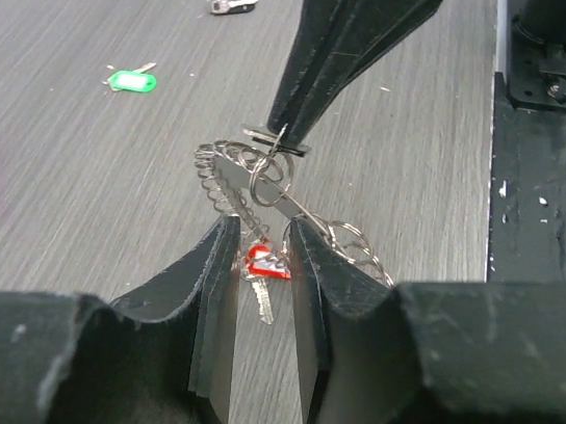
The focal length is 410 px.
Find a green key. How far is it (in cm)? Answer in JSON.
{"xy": [125, 80], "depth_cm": 41.5}
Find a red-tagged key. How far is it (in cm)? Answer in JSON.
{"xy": [257, 265], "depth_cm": 29.9}
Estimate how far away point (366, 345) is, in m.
0.047
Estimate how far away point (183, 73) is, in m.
0.419
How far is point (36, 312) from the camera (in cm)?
3.3
